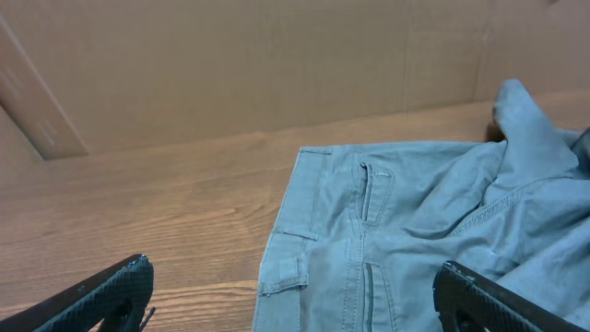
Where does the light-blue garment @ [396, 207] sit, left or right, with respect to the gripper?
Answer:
right
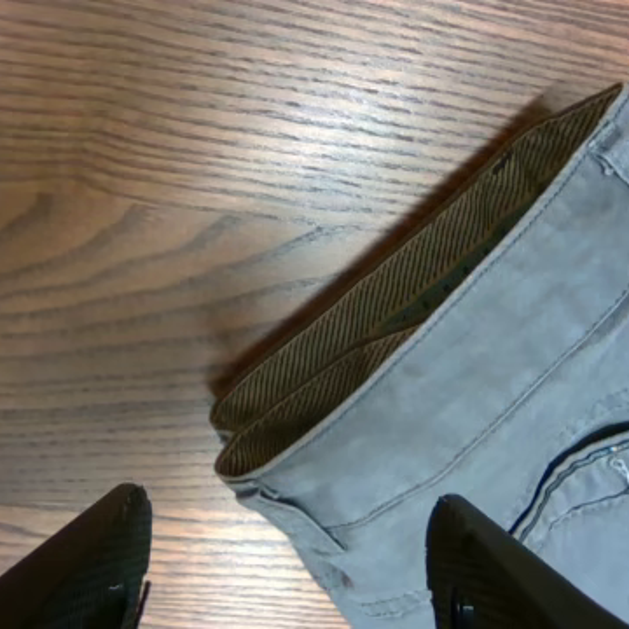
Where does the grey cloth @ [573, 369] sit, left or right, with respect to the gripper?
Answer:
right
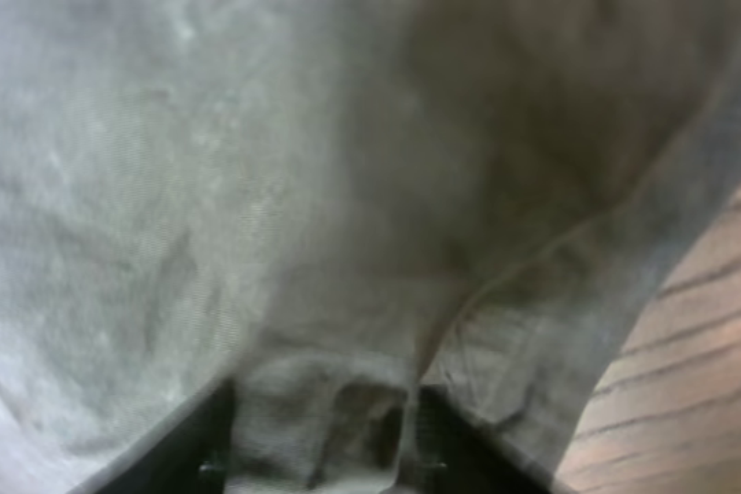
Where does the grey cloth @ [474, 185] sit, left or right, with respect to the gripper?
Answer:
right
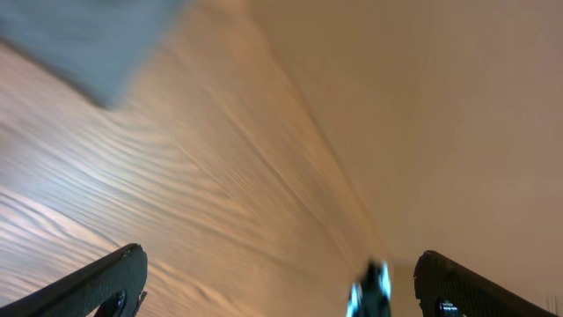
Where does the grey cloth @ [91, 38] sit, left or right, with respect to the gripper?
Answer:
left
